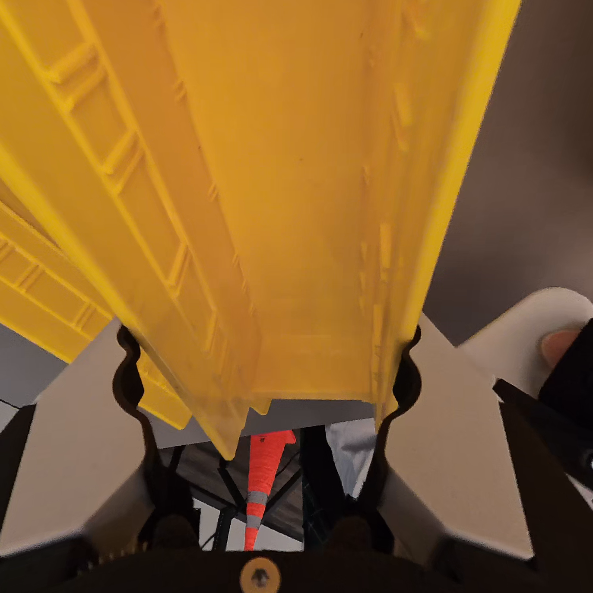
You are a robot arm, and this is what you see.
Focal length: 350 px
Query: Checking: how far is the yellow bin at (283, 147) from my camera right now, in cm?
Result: Roughly 17.9 cm.
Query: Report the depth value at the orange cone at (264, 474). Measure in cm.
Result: Roughly 187.0 cm.
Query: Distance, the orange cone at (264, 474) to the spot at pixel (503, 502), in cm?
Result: Roughly 207.1 cm.
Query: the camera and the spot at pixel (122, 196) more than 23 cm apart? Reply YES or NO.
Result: NO.
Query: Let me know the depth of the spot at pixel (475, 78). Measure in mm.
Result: Roughly 70 mm.
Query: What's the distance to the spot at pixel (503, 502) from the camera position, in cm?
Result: Roughly 6.2 cm.
